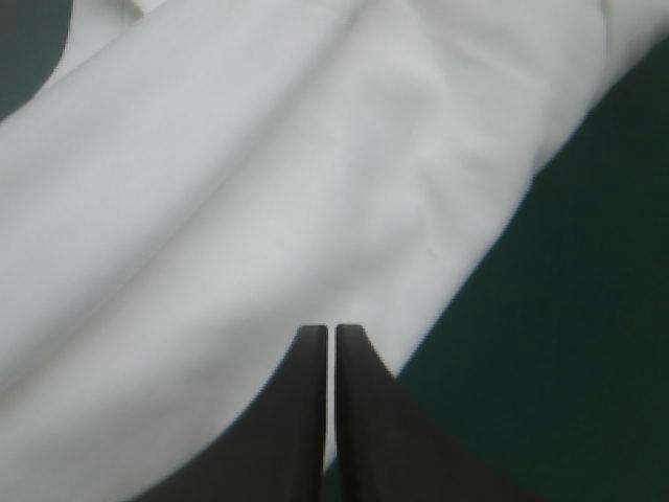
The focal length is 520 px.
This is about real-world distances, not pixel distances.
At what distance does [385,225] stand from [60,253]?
117 millimetres

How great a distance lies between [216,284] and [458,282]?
10.1 centimetres

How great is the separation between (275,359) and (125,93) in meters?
0.11

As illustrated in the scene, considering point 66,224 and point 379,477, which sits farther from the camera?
point 66,224

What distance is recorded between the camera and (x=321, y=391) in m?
0.09

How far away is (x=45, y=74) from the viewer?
6.90 inches

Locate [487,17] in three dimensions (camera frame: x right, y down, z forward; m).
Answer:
(0.074, -0.098, 0.245)

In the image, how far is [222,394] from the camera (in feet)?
0.58

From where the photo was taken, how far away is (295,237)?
0.19 metres

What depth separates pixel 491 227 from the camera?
22.8cm

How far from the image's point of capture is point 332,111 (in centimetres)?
21.0

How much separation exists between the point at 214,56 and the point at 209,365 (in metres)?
0.11

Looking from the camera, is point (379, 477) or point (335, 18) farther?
point (335, 18)

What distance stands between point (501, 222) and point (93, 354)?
0.556ft

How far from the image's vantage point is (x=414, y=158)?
0.22 m

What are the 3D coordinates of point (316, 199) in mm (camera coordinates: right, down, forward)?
(-5, -10, 200)

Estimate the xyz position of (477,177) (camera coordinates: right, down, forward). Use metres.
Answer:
(0.065, -0.021, 0.229)

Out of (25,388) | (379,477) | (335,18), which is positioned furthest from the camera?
(335,18)

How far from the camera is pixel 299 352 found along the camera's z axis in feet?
0.33

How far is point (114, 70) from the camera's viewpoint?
0.595ft

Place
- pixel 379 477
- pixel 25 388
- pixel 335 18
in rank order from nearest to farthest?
pixel 379 477 → pixel 25 388 → pixel 335 18

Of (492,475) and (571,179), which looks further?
(571,179)

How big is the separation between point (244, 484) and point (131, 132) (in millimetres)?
146
